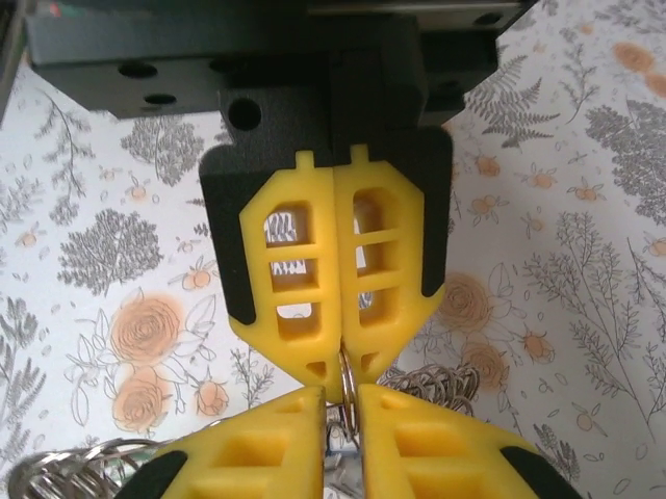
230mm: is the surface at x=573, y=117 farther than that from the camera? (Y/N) Y
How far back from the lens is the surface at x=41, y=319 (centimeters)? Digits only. 23.7
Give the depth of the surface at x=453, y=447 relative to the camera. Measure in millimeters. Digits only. 70
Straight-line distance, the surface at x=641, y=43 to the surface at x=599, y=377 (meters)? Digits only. 0.353
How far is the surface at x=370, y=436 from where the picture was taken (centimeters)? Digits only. 6.8
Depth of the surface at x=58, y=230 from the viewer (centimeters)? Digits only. 26.2
